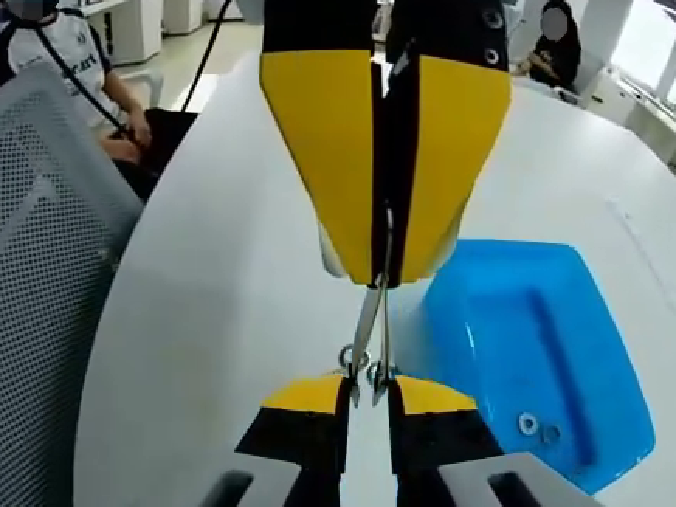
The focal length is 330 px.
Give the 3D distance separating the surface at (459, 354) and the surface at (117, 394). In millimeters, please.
200
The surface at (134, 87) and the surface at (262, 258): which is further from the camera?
surface at (134, 87)
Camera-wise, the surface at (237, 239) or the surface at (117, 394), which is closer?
surface at (117, 394)
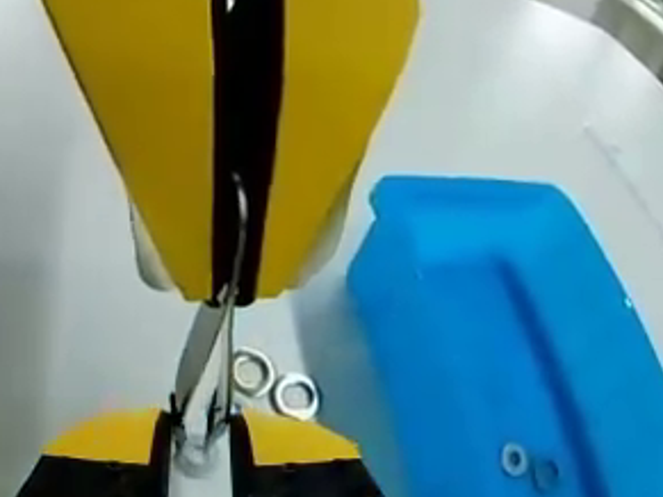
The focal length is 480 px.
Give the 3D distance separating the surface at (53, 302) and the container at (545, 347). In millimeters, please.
230
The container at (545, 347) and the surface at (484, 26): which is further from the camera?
surface at (484, 26)
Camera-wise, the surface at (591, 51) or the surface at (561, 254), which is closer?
surface at (561, 254)
